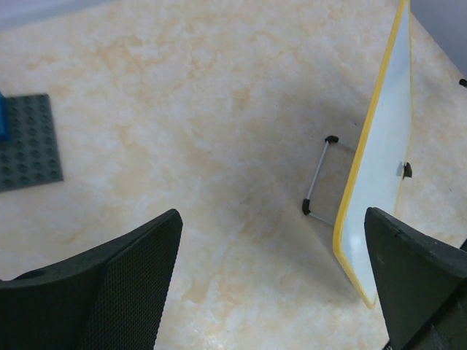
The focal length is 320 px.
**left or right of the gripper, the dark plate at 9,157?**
Left

